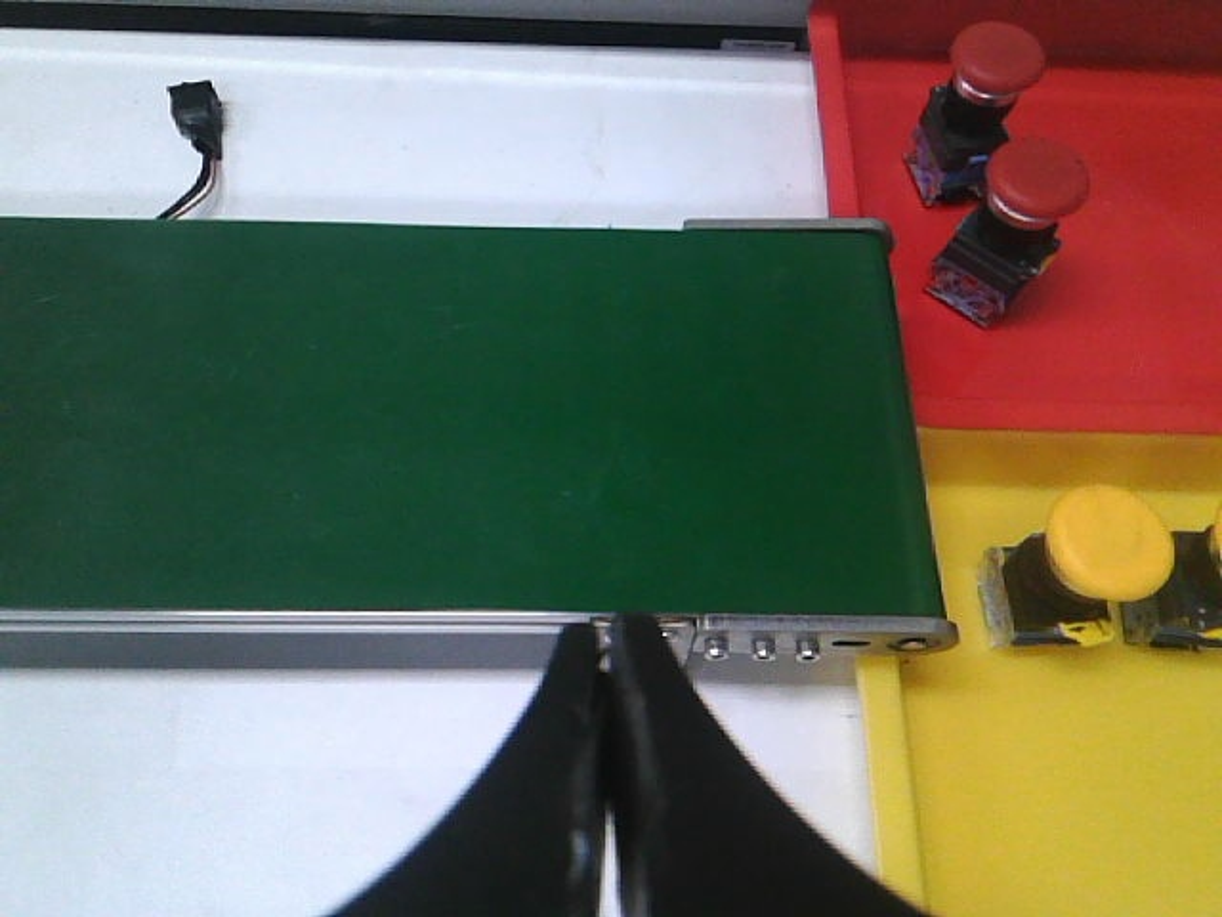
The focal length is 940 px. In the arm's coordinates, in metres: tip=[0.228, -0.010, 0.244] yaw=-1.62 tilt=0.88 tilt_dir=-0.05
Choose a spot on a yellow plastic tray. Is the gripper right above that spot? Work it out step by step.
Yellow plastic tray: at (1045, 778)
Going straight down, the gripper lands at: (631, 873)
Error right in the image ≈ 0.145 m
Error up in the image ≈ 0.029 m
Image right, in the arm's axes = (cos(yaw), sin(yaw)) = (cos(-1.62), sin(-1.62)) = (-0.049, -0.999)
Image up, in the arm's axes = (-sin(yaw), cos(yaw)) = (0.999, -0.049)
Move = error right * image right + error up * image up = 0.145 * (-0.049, -0.999) + 0.029 * (0.999, -0.049) = (0.022, -0.146) m
Target = tip + move = (0.228, -0.010) + (0.022, -0.146) = (0.250, -0.156) m
Distance to move = sqrt(0.022^2 + (-0.146)^2) = 0.148 m
Lined up (within 0.02 m)? 0.148 >= 0.02, so no
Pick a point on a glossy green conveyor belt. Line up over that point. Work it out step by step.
Glossy green conveyor belt: at (260, 415)
Going straight down, the gripper lands at: (631, 873)
Error right in the image ≈ -0.121 m
Error up in the image ≈ 0.134 m
Image right, in the arm's axes = (cos(yaw), sin(yaw)) = (cos(-1.62), sin(-1.62)) = (-0.049, -0.999)
Image up, in the arm's axes = (-sin(yaw), cos(yaw)) = (0.999, -0.049)
Move = error right * image right + error up * image up = -0.121 * (-0.049, -0.999) + 0.134 * (0.999, -0.049) = (0.140, 0.114) m
Target = tip + move = (0.228, -0.010) + (0.140, 0.114) = (0.368, 0.104) m
Distance to move = sqrt(0.140^2 + 0.114^2) = 0.181 m
Lined up to begin with (within 0.02 m)? 0.181 >= 0.02, so no
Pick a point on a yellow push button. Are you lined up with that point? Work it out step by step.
Yellow push button: at (1110, 543)
Going straight down, the gripper lands at: (631, 873)
Error right in the image ≈ 0.151 m
Error up in the image ≈ 0.086 m
Image right, in the arm's axes = (cos(yaw), sin(yaw)) = (cos(-1.62), sin(-1.62)) = (-0.049, -0.999)
Image up, in the arm's axes = (-sin(yaw), cos(yaw)) = (0.999, -0.049)
Move = error right * image right + error up * image up = 0.151 * (-0.049, -0.999) + 0.086 * (0.999, -0.049) = (0.079, -0.155) m
Target = tip + move = (0.228, -0.010) + (0.079, -0.155) = (0.307, -0.165) m
Distance to move = sqrt(0.079^2 + (-0.155)^2) = 0.174 m
Lined up (within 0.02 m)? 0.174 >= 0.02, so no
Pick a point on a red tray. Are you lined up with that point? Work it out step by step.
Red tray: at (1110, 344)
Going straight down, the gripper lands at: (631, 873)
Error right in the image ≈ 0.215 m
Error up in the image ≈ 0.209 m
Image right, in the arm's axes = (cos(yaw), sin(yaw)) = (cos(-1.62), sin(-1.62)) = (-0.049, -0.999)
Image up, in the arm's axes = (-sin(yaw), cos(yaw)) = (0.999, -0.049)
Move = error right * image right + error up * image up = 0.215 * (-0.049, -0.999) + 0.209 * (0.999, -0.049) = (0.198, -0.225) m
Target = tip + move = (0.228, -0.010) + (0.198, -0.225) = (0.426, -0.235) m
Distance to move = sqrt(0.198^2 + (-0.225)^2) = 0.300 m
Lined up (within 0.02 m)? 0.300 >= 0.02, so no
